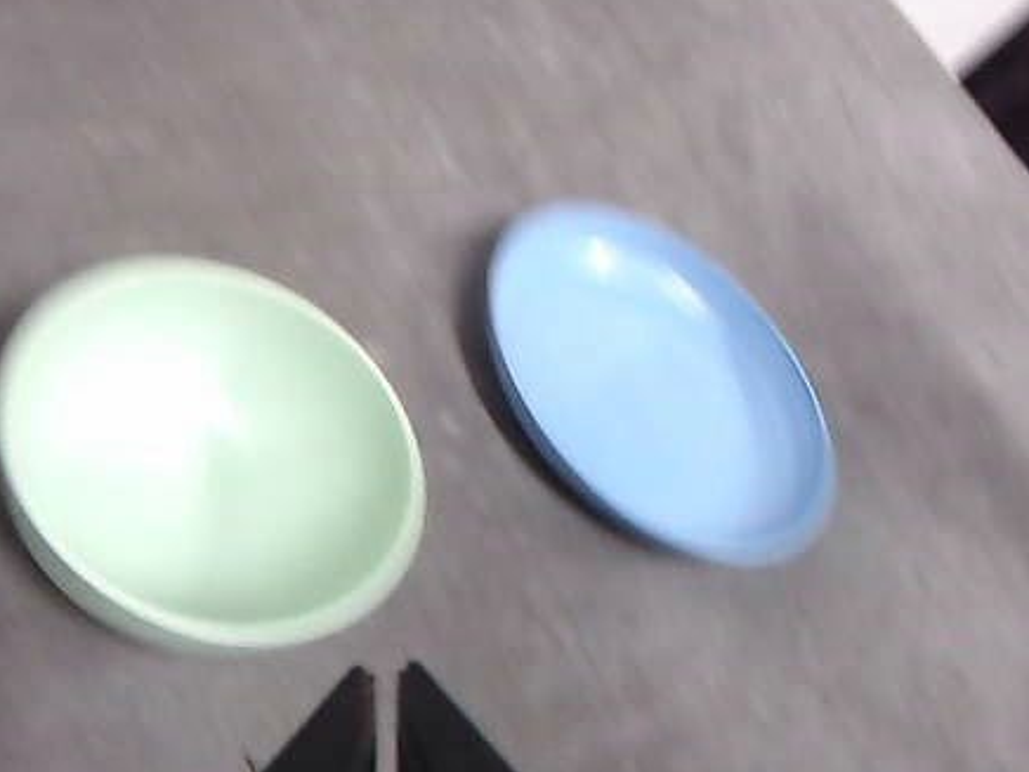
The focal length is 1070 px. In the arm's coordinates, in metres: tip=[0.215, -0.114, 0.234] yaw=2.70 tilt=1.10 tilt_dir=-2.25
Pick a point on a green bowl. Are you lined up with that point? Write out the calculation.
Green bowl: pixel (211, 461)
Spot straight below the gripper: below the image
Error right in the image: about 0.018 m
Error up in the image: about 0.180 m
Image right, in the arm's axes = (cos(yaw), sin(yaw)) = (cos(2.70), sin(2.70)) = (-0.904, 0.427)
Image up, in the arm's axes = (-sin(yaw), cos(yaw)) = (-0.427, -0.904)
Move = error right * image right + error up * image up = 0.018 * (-0.904, 0.427) + 0.180 * (-0.427, -0.904) = (-0.093, -0.155) m
New position = tip + move = (0.215, -0.114) + (-0.093, -0.155) = (0.122, -0.269) m
Length of the move = sqrt((-0.093)^2 + (-0.155)^2) = 0.181 m
Lined up (within 0.02 m)? 0.181 >= 0.02, so no
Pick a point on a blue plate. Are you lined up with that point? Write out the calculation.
Blue plate: pixel (650, 378)
Spot straight below the gripper: below the image
Error right in the image: about 0.235 m
Error up in the image: about 0.310 m
Image right, in the arm's axes = (cos(yaw), sin(yaw)) = (cos(2.70), sin(2.70)) = (-0.904, 0.427)
Image up, in the arm's axes = (-sin(yaw), cos(yaw)) = (-0.427, -0.904)
Move = error right * image right + error up * image up = 0.235 * (-0.904, 0.427) + 0.310 * (-0.427, -0.904) = (-0.345, -0.180) m
New position = tip + move = (0.215, -0.114) + (-0.345, -0.180) = (-0.130, -0.294) m
Length of the move = sqrt((-0.345)^2 + (-0.180)^2) = 0.389 m
Lined up (within 0.02 m)? 0.389 >= 0.02, so no
